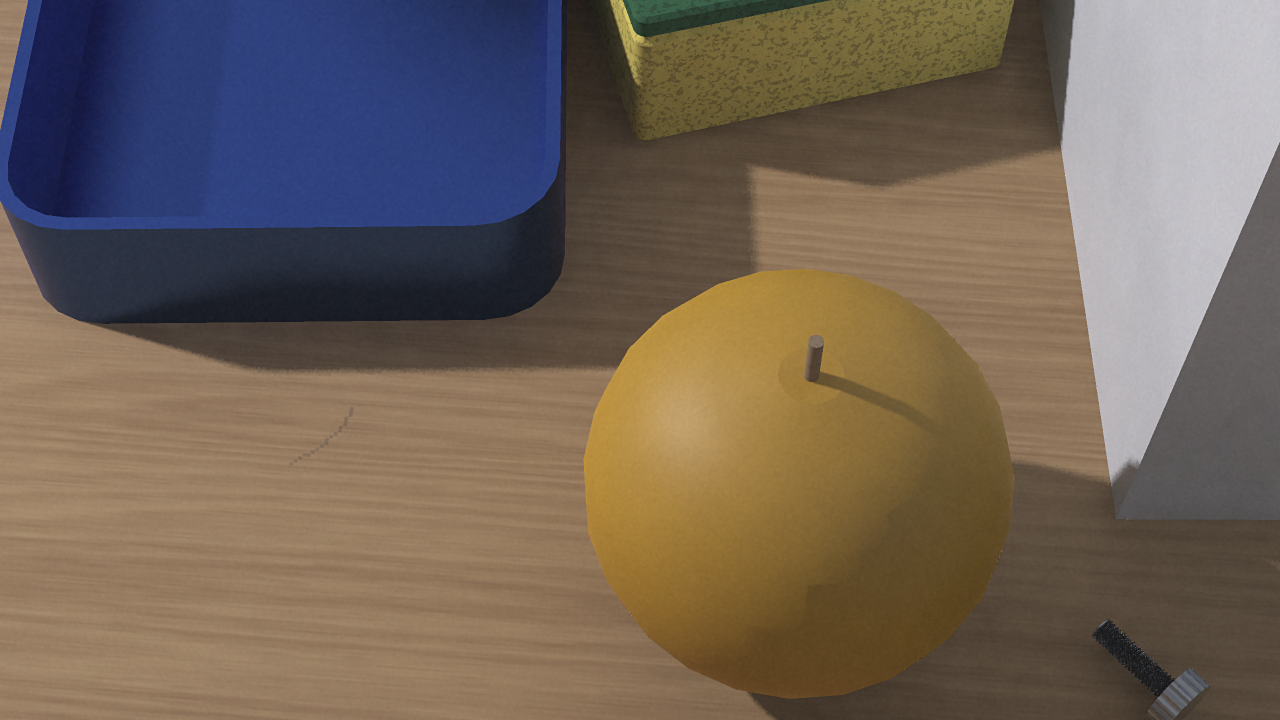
whats closer to the camera the spot at pixel (300, 42) or the bolt at pixel (1152, 675)
The bolt at pixel (1152, 675)
Under 80 cm from the camera, the spot at pixel (454, 627)?
Yes
Distance of the spot at pixel (1243, 246) relative to the spot at pixel (799, 96)? Roughly is fine.
15 cm
What is the distance between the bolt at pixel (1152, 675) and the spot at pixel (879, 476), measured point to point? Roughly is fine.
8 cm
